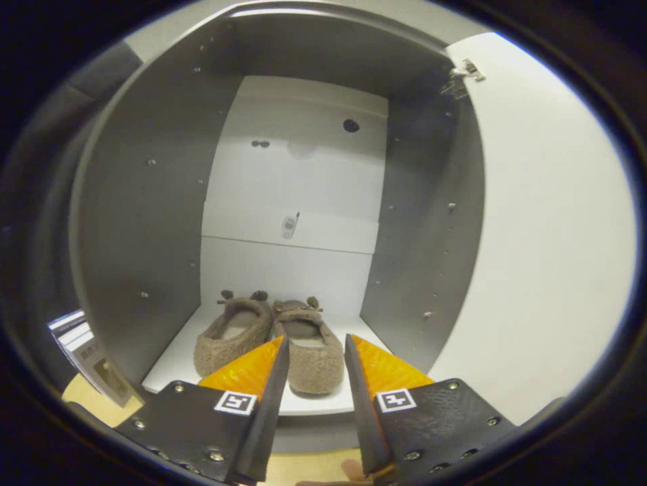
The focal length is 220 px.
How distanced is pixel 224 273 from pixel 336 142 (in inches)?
14.66

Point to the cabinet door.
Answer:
(543,236)

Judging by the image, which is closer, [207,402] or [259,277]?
[207,402]

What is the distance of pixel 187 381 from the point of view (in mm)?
158

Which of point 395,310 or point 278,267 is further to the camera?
point 278,267

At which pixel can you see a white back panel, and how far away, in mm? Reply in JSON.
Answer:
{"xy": [300, 175], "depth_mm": 403}

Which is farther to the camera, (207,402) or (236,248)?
(236,248)

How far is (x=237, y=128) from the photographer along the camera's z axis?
0.36 meters

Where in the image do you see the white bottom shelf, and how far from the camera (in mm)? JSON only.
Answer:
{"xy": [179, 358], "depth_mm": 193}

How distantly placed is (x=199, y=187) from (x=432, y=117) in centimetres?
40.2

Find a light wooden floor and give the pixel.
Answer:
(85,395)

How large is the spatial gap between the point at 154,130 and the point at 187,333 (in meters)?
0.31

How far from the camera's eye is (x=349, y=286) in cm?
44.7

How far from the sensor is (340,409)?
164mm

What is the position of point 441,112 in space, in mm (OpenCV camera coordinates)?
(174, -224, 237)

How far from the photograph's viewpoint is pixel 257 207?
39.1 centimetres

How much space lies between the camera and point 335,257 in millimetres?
434

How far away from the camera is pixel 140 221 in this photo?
0.17 meters

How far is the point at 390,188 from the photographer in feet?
1.33

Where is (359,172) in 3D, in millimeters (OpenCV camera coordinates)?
(74, -166, 428)

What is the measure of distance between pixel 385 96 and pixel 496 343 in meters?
0.59

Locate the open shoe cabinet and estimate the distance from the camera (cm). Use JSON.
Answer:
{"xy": [152, 202], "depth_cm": 18.9}
